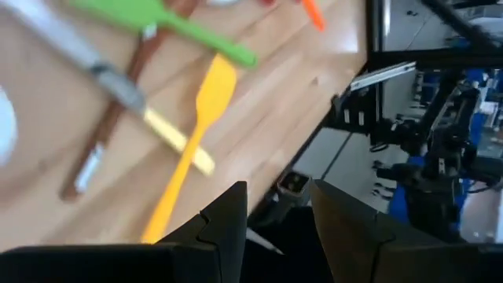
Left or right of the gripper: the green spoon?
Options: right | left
left
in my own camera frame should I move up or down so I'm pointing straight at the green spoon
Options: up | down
up
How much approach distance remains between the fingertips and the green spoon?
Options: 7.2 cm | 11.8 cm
11.8 cm
